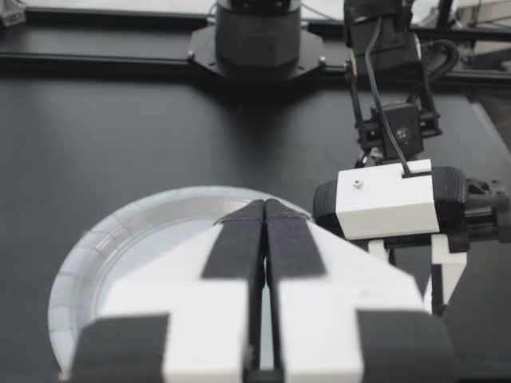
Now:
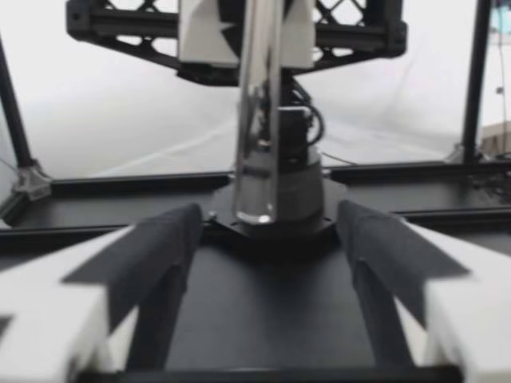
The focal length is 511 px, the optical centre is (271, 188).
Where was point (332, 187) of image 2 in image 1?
[308, 40]
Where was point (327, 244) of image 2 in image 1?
[299, 92]
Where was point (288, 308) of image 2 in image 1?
[259, 144]
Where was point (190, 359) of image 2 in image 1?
[169, 179]
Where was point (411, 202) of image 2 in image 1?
hidden
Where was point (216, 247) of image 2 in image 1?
[193, 86]
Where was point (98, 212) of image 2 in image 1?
[74, 43]
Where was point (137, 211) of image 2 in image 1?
[114, 46]
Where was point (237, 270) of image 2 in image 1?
[213, 108]
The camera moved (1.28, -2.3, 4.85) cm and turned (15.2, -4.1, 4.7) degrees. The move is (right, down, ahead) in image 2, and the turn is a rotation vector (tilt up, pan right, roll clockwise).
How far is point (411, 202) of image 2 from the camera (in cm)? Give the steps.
Same point in image 1: hidden, so can't triangulate
Estimated depth: about 75.8 cm
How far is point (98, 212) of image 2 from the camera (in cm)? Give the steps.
Same point in image 1: (74, 43)
Lens distortion: small
Corrected for the turn = (74, 43) rotated by (-15.2, 4.1, -4.7) degrees = (116, 198)
Disparity in x = 116 - 98 = 18 px
Pixels from centre = 116 - 271 = -155 px
Depth = (focal length * move right - pixels from centre * move ahead) / disparity = (511 * 1.28 - (-155) * 4.85) / 18 = (654.08 - (-751.75)) / 18 = 1405.83 / 18 = 78.1 cm
